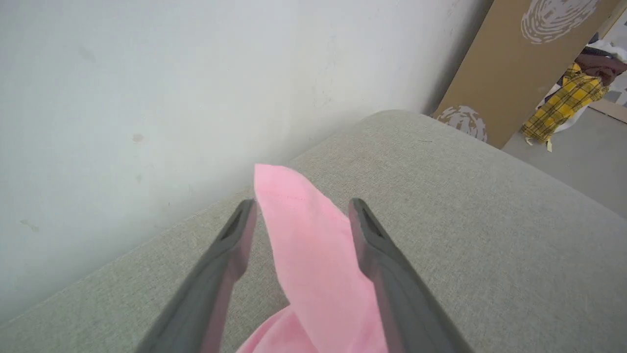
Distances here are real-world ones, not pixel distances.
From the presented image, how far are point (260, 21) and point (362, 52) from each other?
24.0cm

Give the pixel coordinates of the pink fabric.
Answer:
(308,254)

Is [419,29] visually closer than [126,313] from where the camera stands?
No

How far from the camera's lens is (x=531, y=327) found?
178mm

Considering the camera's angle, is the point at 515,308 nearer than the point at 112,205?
Yes

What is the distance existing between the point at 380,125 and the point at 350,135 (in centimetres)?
6.4

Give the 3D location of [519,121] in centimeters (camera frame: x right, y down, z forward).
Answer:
(62.5, -15.3, 69.6)

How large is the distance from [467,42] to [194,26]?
95.7 cm

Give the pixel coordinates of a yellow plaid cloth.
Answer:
(563,103)

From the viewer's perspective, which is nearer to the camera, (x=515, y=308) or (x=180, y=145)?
(x=515, y=308)

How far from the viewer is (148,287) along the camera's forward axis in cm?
18.7

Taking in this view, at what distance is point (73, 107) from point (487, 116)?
95.6cm

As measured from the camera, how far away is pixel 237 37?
0.268 meters

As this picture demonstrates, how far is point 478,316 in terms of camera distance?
0.181 meters

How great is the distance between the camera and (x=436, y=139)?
377 millimetres

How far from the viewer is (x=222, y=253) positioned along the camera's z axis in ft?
0.252

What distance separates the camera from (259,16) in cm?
27.1

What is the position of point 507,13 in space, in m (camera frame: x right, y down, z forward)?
(0.529, -0.425, 0.611)

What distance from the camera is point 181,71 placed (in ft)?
0.817
